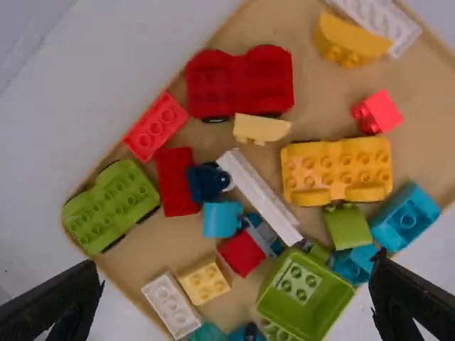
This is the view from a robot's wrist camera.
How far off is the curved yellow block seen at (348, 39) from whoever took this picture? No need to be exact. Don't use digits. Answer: Twenty-three centimetres.
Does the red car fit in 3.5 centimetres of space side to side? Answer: No.
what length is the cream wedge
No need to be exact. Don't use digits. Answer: Five centimetres.
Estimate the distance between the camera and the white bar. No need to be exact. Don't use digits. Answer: Twenty-four centimetres.
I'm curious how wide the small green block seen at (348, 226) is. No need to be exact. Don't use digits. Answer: Three centimetres.
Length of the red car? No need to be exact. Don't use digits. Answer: Nine centimetres.
